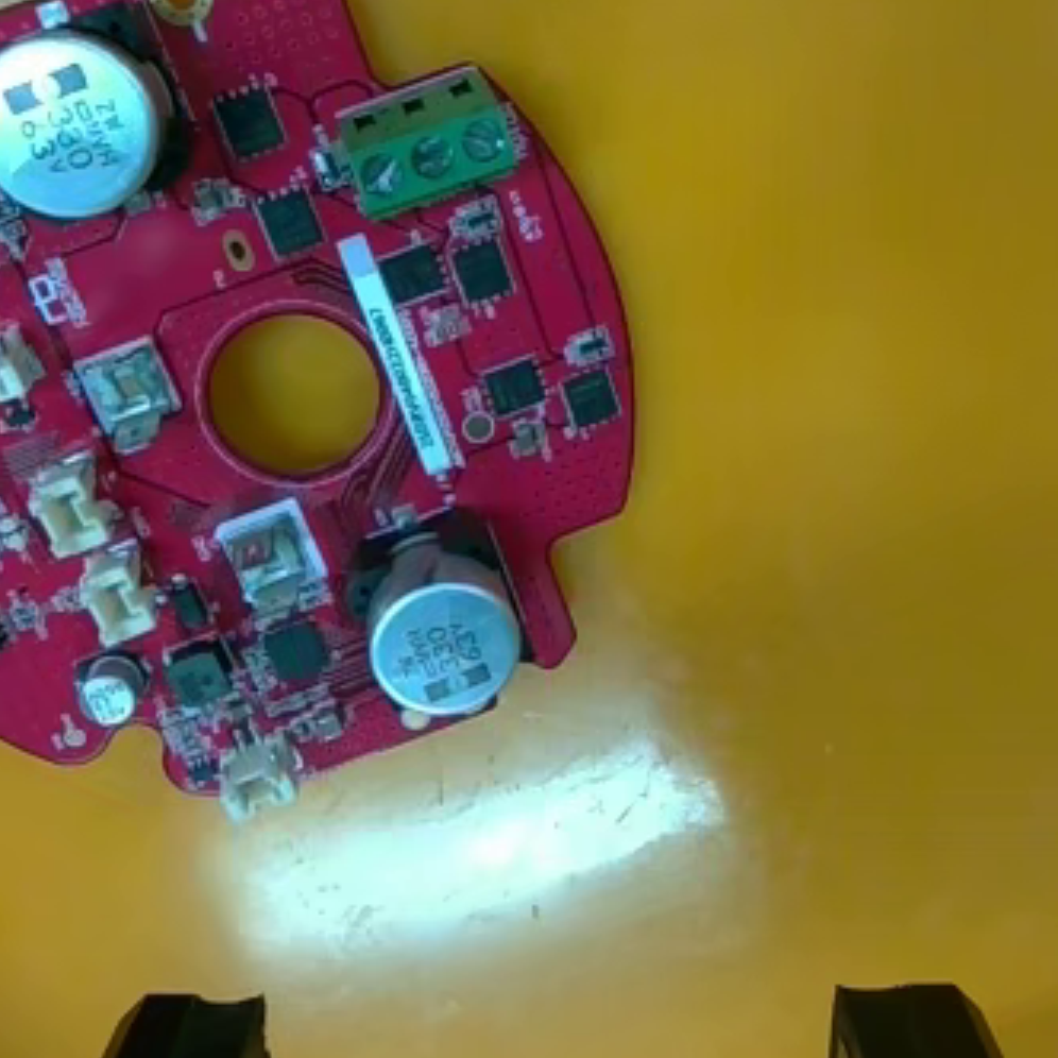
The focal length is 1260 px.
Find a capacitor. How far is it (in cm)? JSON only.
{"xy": [62, 125], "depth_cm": 10.8}
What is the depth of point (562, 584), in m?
0.156
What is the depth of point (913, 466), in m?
0.151
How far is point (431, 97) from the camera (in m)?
0.125
